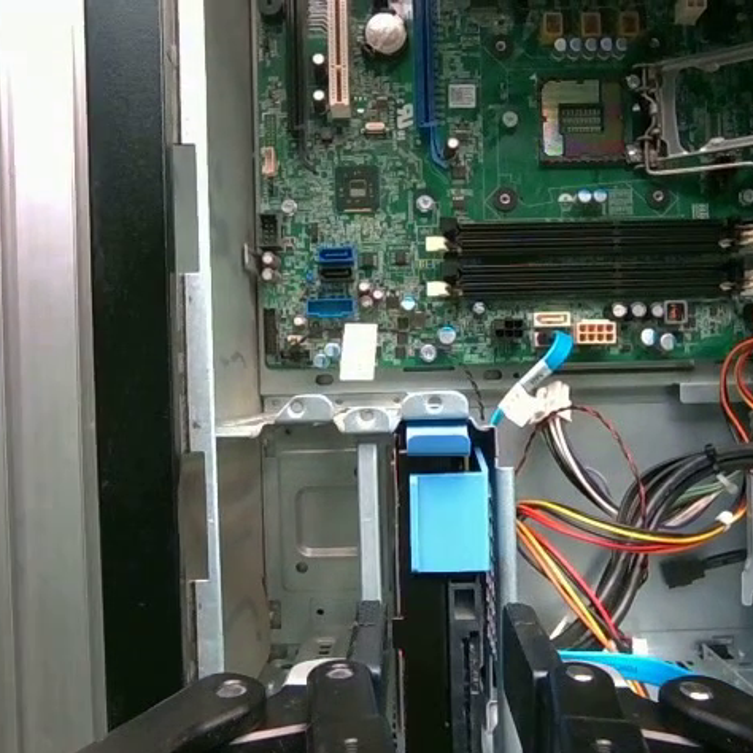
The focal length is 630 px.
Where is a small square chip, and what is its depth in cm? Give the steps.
Location: (356, 181)
Edges: (357, 166), (357, 212)
Size in pixels = 212 - 166 = 46 px
Actual size ~ 2.3 cm
Depth = focal length * actual size / size in pixels = 630 * 2.3 / 46 = 31.5 cm
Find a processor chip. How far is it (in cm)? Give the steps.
Location: (583, 110)
Edges: (583, 80), (583, 164)
Size in pixels = 164 - 80 = 84 px
Actual size ~ 4.2 cm
Depth = focal length * actual size / size in pixels = 630 * 4.2 / 84 = 31.5 cm
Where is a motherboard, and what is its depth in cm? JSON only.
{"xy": [463, 202], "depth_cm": 30.4}
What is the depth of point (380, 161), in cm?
30.7
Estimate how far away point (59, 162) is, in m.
0.33
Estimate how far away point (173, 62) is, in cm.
15.3
